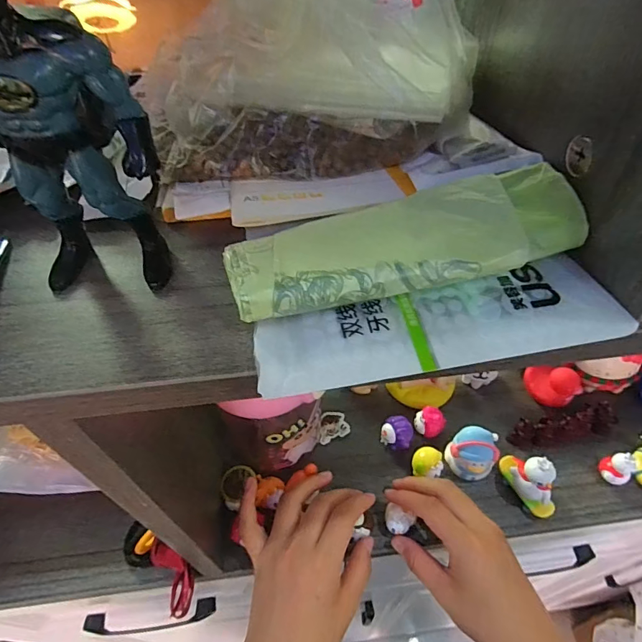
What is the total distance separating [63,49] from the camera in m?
0.12

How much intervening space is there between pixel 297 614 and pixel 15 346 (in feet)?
0.81

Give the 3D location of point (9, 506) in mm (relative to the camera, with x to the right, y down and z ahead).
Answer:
(-284, 169, 387)

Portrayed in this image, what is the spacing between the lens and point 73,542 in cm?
37.0

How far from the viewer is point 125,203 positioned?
15.4 centimetres

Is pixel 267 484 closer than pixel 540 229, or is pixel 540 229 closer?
pixel 540 229

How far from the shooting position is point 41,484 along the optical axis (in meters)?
0.39

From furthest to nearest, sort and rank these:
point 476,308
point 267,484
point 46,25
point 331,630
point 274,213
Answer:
point 267,484 > point 331,630 > point 274,213 > point 476,308 > point 46,25

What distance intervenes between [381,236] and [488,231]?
3.9 centimetres

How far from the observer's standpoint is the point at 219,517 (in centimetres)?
36.9

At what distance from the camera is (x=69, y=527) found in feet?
1.23

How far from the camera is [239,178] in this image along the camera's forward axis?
19.9 centimetres

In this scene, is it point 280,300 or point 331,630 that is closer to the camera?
point 280,300

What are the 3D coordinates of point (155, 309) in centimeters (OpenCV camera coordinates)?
(-6.3, -0.4, 16.3)

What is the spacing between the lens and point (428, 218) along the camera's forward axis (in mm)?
168

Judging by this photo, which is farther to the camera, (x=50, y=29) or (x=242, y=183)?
(x=242, y=183)

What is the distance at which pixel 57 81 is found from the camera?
120mm

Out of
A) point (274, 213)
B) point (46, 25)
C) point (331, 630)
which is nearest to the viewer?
point (46, 25)

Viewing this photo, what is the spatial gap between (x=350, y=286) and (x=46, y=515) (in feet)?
1.30

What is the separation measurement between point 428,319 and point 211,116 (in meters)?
0.13

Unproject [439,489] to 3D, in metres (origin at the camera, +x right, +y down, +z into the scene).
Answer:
(0.096, 0.136, 0.345)

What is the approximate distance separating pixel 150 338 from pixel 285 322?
49 millimetres

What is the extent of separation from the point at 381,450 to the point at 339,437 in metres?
0.04
